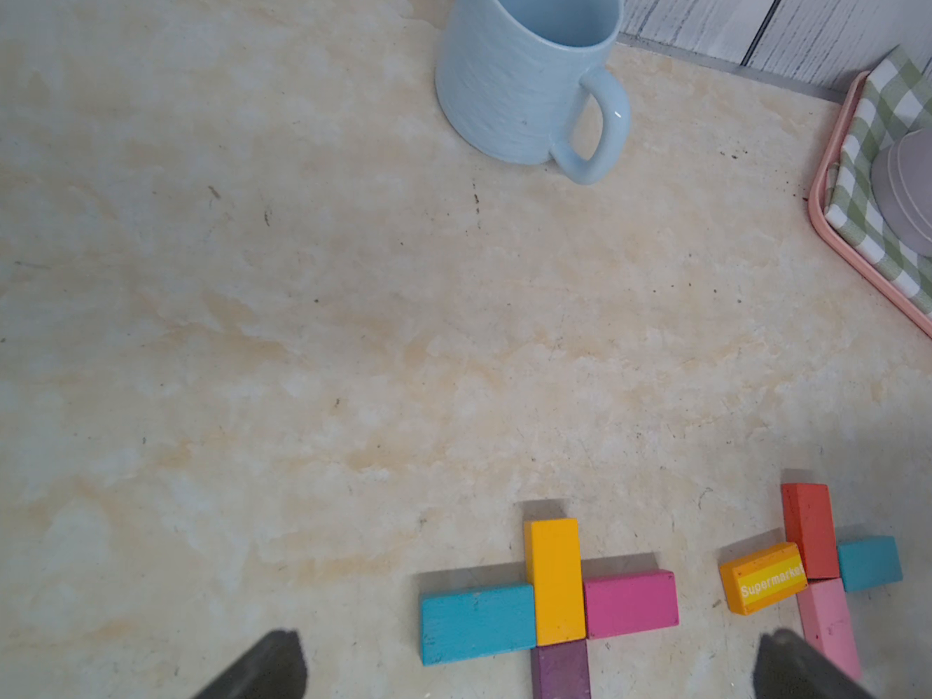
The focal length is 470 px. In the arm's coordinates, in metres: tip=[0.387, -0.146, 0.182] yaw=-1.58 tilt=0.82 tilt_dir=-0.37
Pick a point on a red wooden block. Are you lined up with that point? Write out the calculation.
Red wooden block: at (810, 526)
Going straight down, the gripper lands at: (403, 565)
Error right in the picture ~ 0.271 m
Error up in the picture ~ 0.016 m
Picture right, in the arm's axes = (cos(yaw), sin(yaw)) = (cos(-1.58), sin(-1.58)) = (-0.009, -1.000)
Picture up, in the arm's axes = (-sin(yaw), cos(yaw)) = (1.000, -0.009)
Move = error right * picture right + error up * picture up = 0.271 * (-0.009, -1.000) + 0.016 * (1.000, -0.009) = (0.014, -0.271) m
Target = tip + move = (0.387, -0.146) + (0.014, -0.271) = (0.401, -0.417) m
Length of the move = sqrt(0.014**2 + (-0.271)**2) = 0.271 m
Lined up (within 0.02 m)? 0.271 >= 0.02, so no
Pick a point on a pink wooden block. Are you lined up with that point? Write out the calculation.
Pink wooden block: at (628, 602)
Going straight down, the gripper lands at: (403, 565)
Error right in the picture ~ 0.125 m
Error up in the picture ~ -0.021 m
Picture right, in the arm's axes = (cos(yaw), sin(yaw)) = (cos(-1.58), sin(-1.58)) = (-0.009, -1.000)
Picture up, in the arm's axes = (-sin(yaw), cos(yaw)) = (1.000, -0.009)
Move = error right * picture right + error up * picture up = 0.125 * (-0.009, -1.000) + (-0.021) * (1.000, -0.009) = (-0.022, -0.125) m
Target = tip + move = (0.387, -0.146) + (-0.022, -0.125) = (0.365, -0.271) m
Length of the move = sqrt((-0.022)**2 + (-0.125)**2) = 0.127 m
Lined up (within 0.02 m)? 0.127 >= 0.02, so no
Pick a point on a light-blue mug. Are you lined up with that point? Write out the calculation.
Light-blue mug: at (521, 112)
Going straight down, the gripper lands at: (403, 565)
Error right in the picture ~ 0.050 m
Error up in the picture ~ 0.243 m
Picture right, in the arm's axes = (cos(yaw), sin(yaw)) = (cos(-1.58), sin(-1.58)) = (-0.009, -1.000)
Picture up, in the arm's axes = (-sin(yaw), cos(yaw)) = (1.000, -0.009)
Move = error right * picture right + error up * picture up = 0.050 * (-0.009, -1.000) + 0.243 * (1.000, -0.009) = (0.243, -0.052) m
Target = tip + move = (0.387, -0.146) + (0.243, -0.052) = (0.630, -0.198) m
Length of the move = sqrt(0.243**2 + (-0.052)**2) = 0.249 m
Lined up (within 0.02 m)? 0.249 >= 0.02, so no
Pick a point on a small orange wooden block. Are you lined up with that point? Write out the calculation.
Small orange wooden block: at (763, 576)
Going straight down, the gripper lands at: (403, 565)
Error right in the picture ~ 0.224 m
Error up in the picture ~ -0.012 m
Picture right, in the arm's axes = (cos(yaw), sin(yaw)) = (cos(-1.58), sin(-1.58)) = (-0.009, -1.000)
Picture up, in the arm's axes = (-sin(yaw), cos(yaw)) = (1.000, -0.009)
Move = error right * picture right + error up * picture up = 0.224 * (-0.009, -1.000) + (-0.012) * (1.000, -0.009) = (-0.014, -0.224) m
Target = tip + move = (0.387, -0.146) + (-0.014, -0.224) = (0.373, -0.370) m
Length of the move = sqrt((-0.014)**2 + (-0.224)**2) = 0.224 m
Lined up (within 0.02 m)? 0.224 >= 0.02, so no
